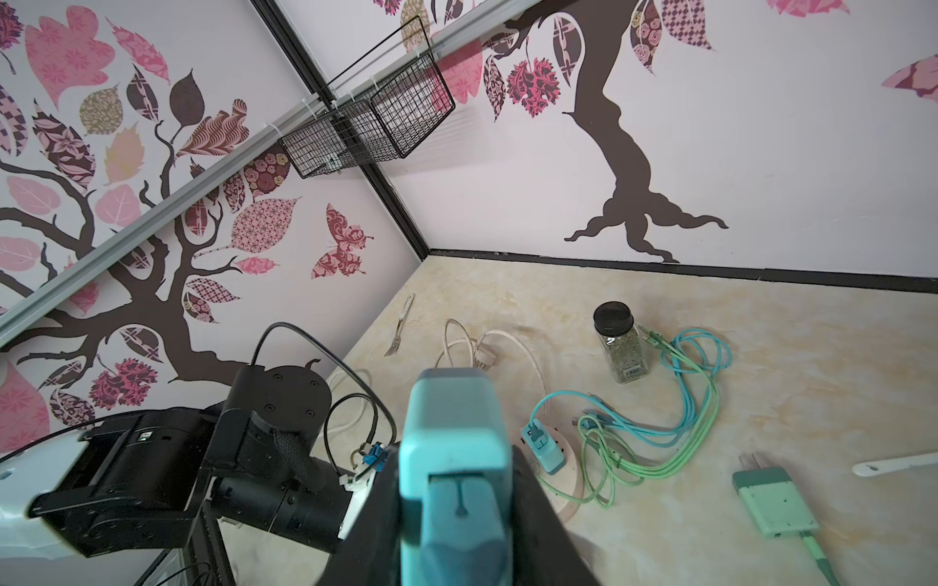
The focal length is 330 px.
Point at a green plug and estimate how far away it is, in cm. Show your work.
Pixel: (783, 517)
Edges: (767, 538), (810, 511)
Size in pixels = sqrt((810 - 767)^2 + (538 - 511)^2) = 51 px
Actual size: about 4.0 cm
Depth = focal length * actual size / size in pixels = 330 * 4.0 / 51 = 25.9 cm
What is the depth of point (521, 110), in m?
0.542
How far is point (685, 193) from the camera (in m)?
0.484
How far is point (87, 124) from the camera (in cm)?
52.8
